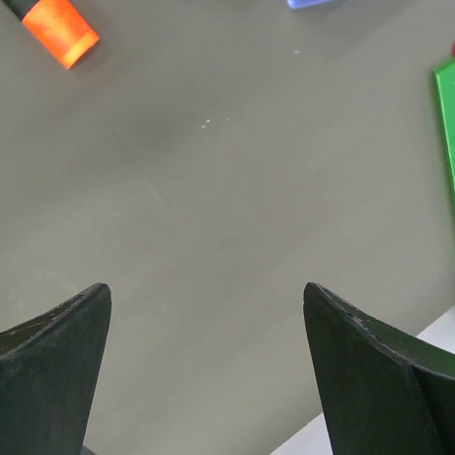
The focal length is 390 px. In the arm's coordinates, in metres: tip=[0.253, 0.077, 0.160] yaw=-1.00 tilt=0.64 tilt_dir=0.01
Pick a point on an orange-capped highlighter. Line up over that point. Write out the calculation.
Orange-capped highlighter: at (52, 20)
Going straight down, the gripper lands at: (132, 202)
Error right in the image ≈ -0.042 m
Error up in the image ≈ 0.111 m
Image right, in the arm's axes = (cos(yaw), sin(yaw)) = (cos(-1.00), sin(-1.00)) = (0.540, -0.841)
Image up, in the arm's axes = (-sin(yaw), cos(yaw)) = (0.841, 0.540)
Move = error right × image right + error up × image up = -0.042 × (0.540, -0.841) + 0.111 × (0.841, 0.540) = (0.071, 0.095) m
New position = tip + move = (0.253, 0.077) + (0.071, 0.095) = (0.324, 0.172) m
Distance to move = √(0.071² + 0.095²) = 0.119 m
Lined up to begin with (within 0.02 m)? 0.119 ≥ 0.02, so no
